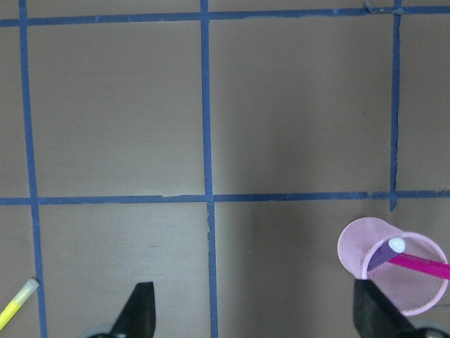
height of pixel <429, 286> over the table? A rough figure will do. Pixel <429, 286> is 3 in above the table.
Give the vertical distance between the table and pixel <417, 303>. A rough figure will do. Pixel <417, 303> is 4 in above the table.
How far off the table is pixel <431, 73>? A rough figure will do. Measured up from the table, pixel <431, 73> is at 0 in.
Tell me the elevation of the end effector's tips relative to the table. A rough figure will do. The fingertips are 11 in off the table.
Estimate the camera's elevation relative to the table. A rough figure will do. The lens's height over the table is 17 in.
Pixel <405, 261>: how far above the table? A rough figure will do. Measured up from the table, pixel <405, 261> is at 3 in.
